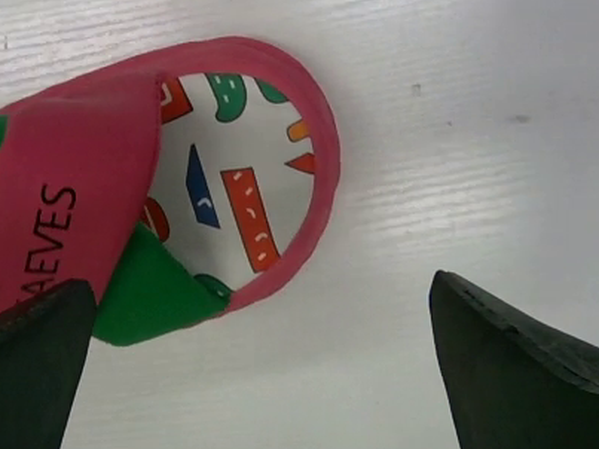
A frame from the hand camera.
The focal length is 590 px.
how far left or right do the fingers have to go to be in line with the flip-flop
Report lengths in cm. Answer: 2.1 to the left
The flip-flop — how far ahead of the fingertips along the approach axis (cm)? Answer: 7.3
